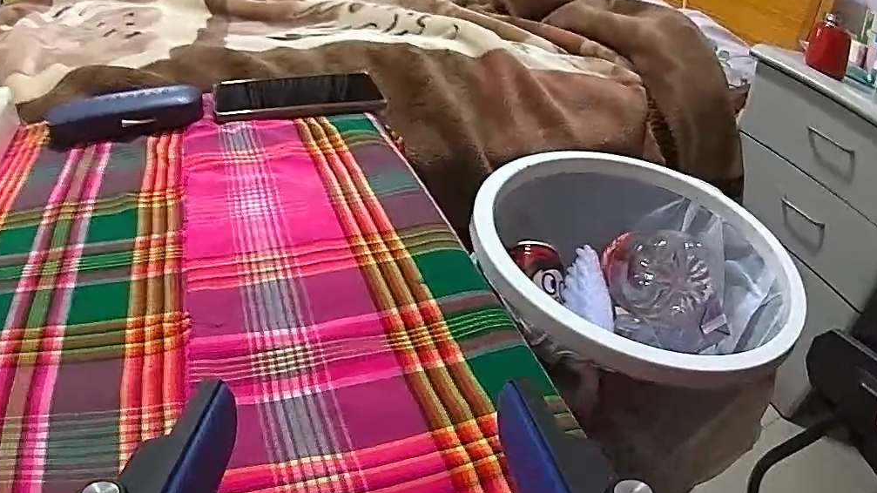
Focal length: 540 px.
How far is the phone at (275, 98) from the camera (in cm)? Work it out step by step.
Physical size ≈ 15.4 cm
Opposite edges: (214, 103), (380, 91)
Apparent size = √((380 - 214)² + (103 - 91)²) = 166 px
Depth = focal length × physical size / apparent size = 540 × 15.4 / 166 = 50.1 cm
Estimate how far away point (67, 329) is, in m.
0.241
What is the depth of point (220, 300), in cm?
26.4
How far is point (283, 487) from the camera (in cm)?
18.1
